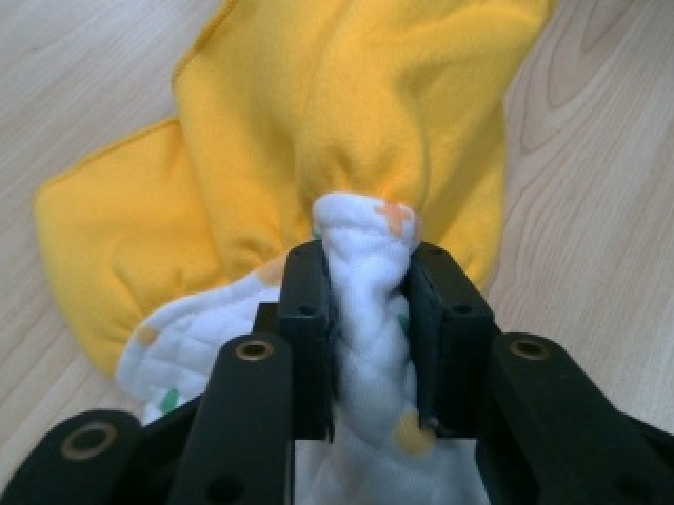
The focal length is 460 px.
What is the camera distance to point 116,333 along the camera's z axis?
126 mm

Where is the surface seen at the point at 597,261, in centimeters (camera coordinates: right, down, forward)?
(10.0, 0.4, 18.0)

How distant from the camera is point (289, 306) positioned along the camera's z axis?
0.260ft

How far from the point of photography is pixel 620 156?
0.20m

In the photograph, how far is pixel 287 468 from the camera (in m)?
0.05

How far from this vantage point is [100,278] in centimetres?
12.5

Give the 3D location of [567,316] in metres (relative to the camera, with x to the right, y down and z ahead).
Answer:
(0.085, 0.024, 0.172)

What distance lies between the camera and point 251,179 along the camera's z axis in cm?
12.8

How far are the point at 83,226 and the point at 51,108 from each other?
0.10m

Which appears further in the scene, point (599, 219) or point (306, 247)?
point (599, 219)

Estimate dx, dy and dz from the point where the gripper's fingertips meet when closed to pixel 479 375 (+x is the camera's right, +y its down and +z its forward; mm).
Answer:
(20, 14, -34)

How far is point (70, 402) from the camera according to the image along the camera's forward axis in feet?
0.51

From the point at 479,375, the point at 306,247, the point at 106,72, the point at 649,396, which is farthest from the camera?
the point at 106,72

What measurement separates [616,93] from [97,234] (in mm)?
220

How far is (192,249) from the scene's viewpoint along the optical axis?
0.13 m

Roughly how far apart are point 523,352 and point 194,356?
7.9 cm

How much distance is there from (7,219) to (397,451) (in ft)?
0.60

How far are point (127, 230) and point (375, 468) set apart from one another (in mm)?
100

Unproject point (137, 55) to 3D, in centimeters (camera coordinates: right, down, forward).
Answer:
(-9.5, -9.4, 21.2)

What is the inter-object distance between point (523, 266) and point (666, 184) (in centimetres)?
7.3

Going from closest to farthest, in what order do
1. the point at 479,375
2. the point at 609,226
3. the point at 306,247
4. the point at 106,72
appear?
the point at 479,375 → the point at 306,247 → the point at 609,226 → the point at 106,72

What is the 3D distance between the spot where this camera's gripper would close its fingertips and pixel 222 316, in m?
0.04

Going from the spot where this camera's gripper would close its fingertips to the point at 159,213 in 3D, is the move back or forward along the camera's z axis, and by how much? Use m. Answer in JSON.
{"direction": "forward", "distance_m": 0.029}

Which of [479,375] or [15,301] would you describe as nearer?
[479,375]

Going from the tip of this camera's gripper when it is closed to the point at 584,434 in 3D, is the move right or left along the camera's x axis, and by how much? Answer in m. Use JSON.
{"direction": "right", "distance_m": 0.026}

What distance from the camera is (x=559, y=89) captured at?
209 millimetres
